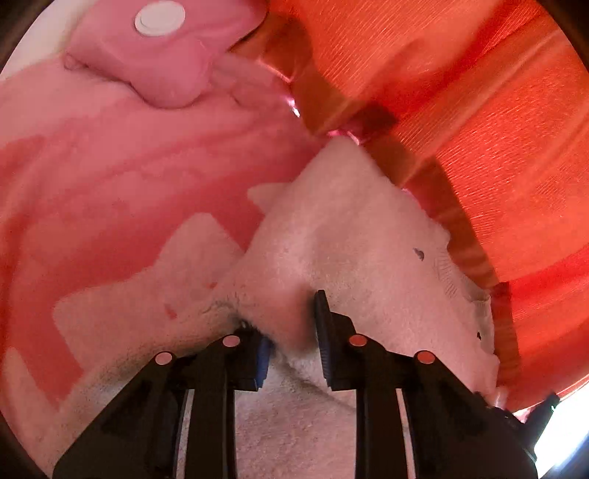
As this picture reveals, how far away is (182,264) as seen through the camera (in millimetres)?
111

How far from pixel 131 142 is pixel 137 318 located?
0.116m

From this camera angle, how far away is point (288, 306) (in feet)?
0.370

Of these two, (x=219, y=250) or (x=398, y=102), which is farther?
(x=398, y=102)

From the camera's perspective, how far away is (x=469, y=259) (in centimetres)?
26.5

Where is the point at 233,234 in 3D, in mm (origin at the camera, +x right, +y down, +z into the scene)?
(-37, -5, 135)

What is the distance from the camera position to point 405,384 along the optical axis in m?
0.063

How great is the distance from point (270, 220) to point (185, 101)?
144 mm

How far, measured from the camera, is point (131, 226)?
0.329 feet

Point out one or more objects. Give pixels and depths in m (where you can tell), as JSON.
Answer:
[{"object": "pink patterned bedcover", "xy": [110, 177], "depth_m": 0.099}, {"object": "white round disc", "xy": [161, 18]}, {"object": "orange ribbed fabric", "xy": [479, 129]}]

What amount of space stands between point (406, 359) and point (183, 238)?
124 millimetres

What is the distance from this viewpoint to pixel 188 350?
0.086 m

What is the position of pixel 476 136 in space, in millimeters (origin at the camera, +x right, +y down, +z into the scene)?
(199, -116, 168)

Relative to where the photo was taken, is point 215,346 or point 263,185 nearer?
point 215,346

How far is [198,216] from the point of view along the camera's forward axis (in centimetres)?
12.7

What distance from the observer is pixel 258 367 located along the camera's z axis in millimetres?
73

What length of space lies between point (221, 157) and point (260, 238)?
0.080 meters

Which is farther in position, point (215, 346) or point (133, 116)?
point (133, 116)
